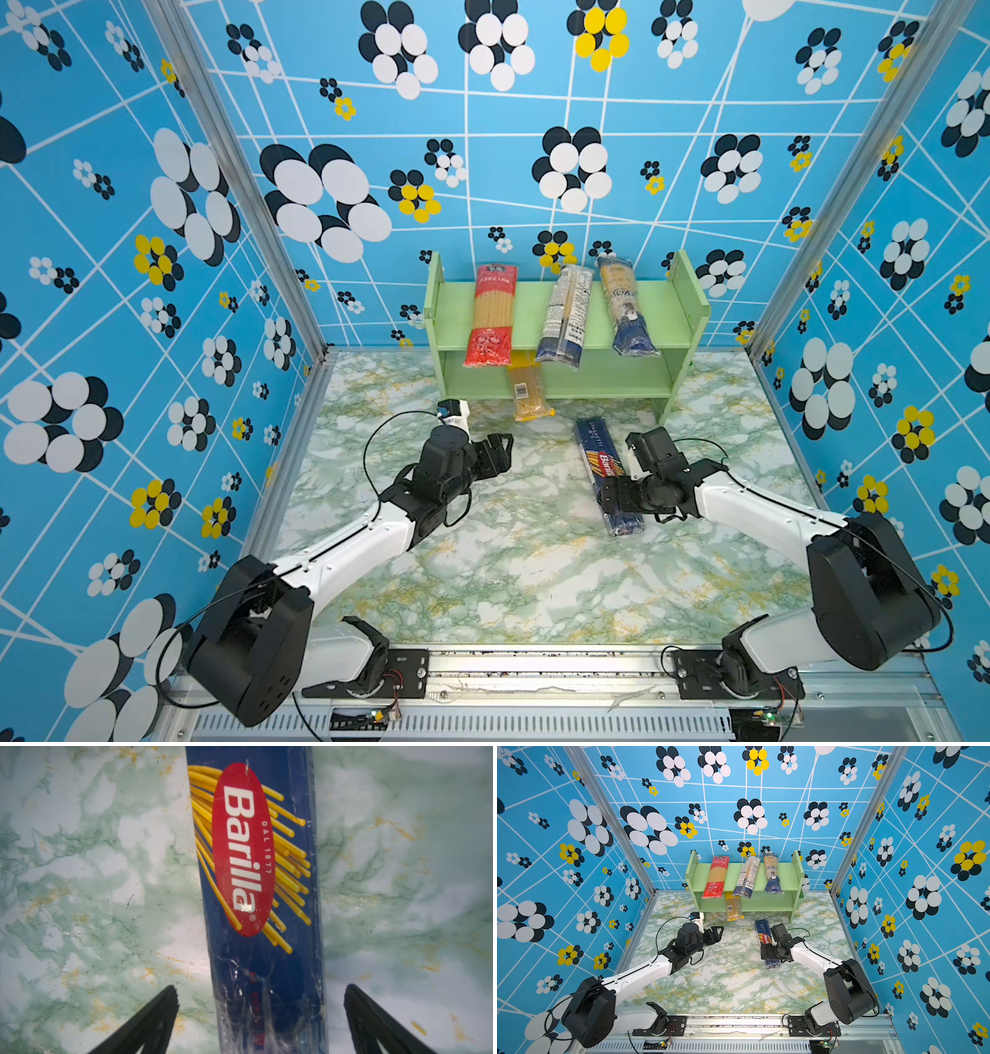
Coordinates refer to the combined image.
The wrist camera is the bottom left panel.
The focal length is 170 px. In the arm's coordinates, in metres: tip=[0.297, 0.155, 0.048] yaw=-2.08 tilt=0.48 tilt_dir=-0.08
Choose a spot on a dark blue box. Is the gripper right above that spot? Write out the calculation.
Dark blue box: pixel (261, 879)
Where the gripper would land: (258, 993)
Error right in the image ~ 0.002 m
Error up in the image ~ 0.058 m
Image right, in the arm's axes = (cos(yaw), sin(yaw)) = (cos(-2.08), sin(-2.08)) = (-0.487, -0.873)
Image up, in the arm's axes = (-sin(yaw), cos(yaw)) = (0.873, -0.487)
Move = error right * image right + error up * image up = 0.002 * (-0.487, -0.873) + 0.058 * (0.873, -0.487) = (0.050, -0.030) m
Target = tip + move = (0.297, 0.155) + (0.050, -0.030) = (0.347, 0.125) m
Distance to move = sqrt(0.050**2 + (-0.030)**2) = 0.058 m
Lined up (within 0.02 m)? 0.058 >= 0.02, so no
